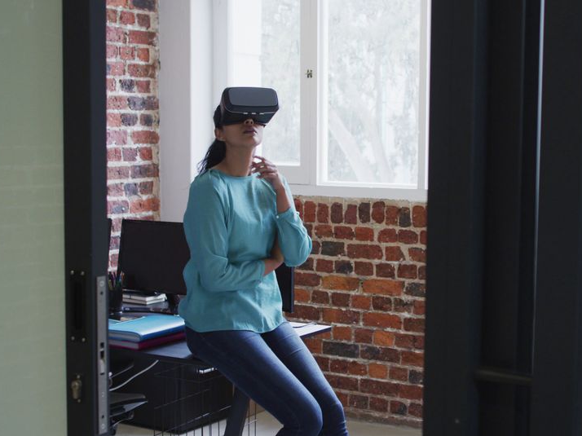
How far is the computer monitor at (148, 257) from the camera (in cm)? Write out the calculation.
Opposite edges: (152, 220), (152, 293)
Real span ≈ 28.3 cm
Span in pixels = 293 - 220 = 73 px
Focal length ≈ 880 px
Depth = focal length · real span / span in pixels = 880 · 28.3 / 73 = 341.2 cm
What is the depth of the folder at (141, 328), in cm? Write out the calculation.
Opposite edges: (108, 334), (184, 322)
Real span ≈ 27.0 cm
Span in pixels = √((184 - 108)² + (334 - 322)²) = 77 px
Depth = focal length · real span / span in pixels = 880 · 27.0 / 77 = 308.6 cm
